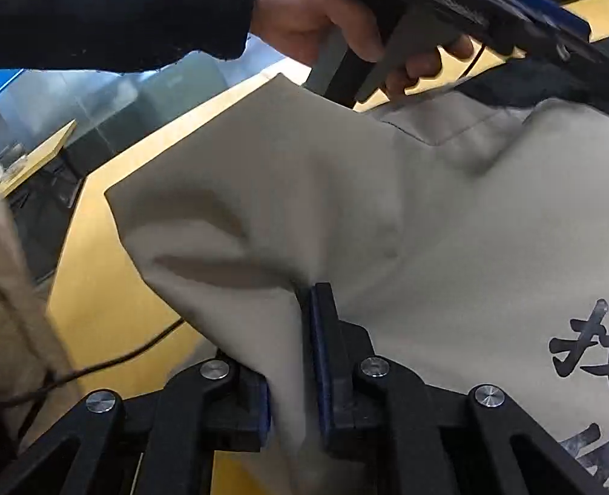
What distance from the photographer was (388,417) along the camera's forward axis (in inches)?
2.75

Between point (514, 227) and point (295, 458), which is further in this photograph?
point (514, 227)

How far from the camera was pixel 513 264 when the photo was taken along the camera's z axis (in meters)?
0.13

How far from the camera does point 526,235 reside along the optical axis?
0.13 meters

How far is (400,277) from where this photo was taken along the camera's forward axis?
13.4cm

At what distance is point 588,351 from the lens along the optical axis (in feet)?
0.32

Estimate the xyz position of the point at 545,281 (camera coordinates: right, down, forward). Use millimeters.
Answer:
(90, 15, 119)

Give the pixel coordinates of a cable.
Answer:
[115,359]

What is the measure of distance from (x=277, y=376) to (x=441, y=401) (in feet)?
0.13

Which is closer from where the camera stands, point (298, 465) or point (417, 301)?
point (298, 465)

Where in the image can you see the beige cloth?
(370, 226)

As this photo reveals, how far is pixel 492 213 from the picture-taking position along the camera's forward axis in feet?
0.47

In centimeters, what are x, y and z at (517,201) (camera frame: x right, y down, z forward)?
(9.2, -1.7, 14.2)

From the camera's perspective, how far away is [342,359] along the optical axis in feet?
0.29

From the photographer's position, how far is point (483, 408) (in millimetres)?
69

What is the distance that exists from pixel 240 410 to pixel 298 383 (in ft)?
0.06

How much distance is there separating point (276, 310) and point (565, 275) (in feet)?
0.35

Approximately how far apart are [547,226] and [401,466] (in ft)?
0.40
